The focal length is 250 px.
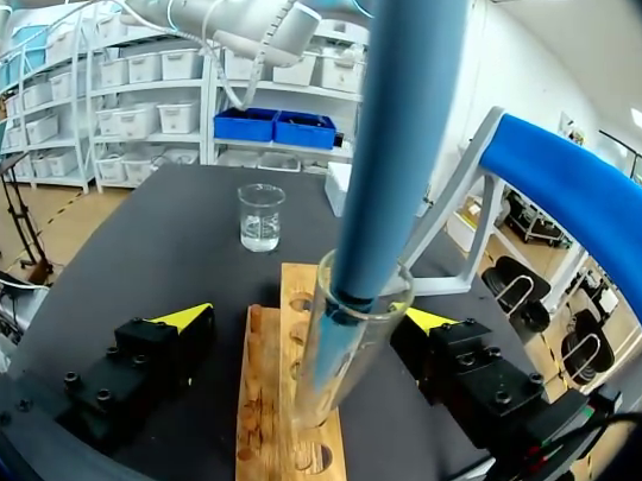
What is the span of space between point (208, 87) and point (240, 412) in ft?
5.867

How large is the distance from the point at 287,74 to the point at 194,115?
0.783 meters

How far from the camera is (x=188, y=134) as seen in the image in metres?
1.526

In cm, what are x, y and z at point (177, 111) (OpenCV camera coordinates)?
(-101.9, -91.3, 140.2)

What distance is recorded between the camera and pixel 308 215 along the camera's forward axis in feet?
1.538

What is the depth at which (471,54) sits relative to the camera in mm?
1694

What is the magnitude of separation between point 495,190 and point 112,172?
2.409m

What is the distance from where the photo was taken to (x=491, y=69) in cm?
178.3

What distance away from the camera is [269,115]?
1.873m

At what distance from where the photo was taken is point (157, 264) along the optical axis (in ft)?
0.966

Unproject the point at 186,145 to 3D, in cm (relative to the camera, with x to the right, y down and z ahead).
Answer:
(-114.7, -79.7, 180.4)

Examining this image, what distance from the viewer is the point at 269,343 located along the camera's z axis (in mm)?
223

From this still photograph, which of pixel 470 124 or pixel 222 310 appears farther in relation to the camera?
pixel 470 124

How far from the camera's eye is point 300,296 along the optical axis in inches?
7.81

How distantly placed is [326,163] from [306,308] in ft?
6.944

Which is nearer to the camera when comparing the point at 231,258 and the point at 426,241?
the point at 426,241

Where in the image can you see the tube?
[331, 371]
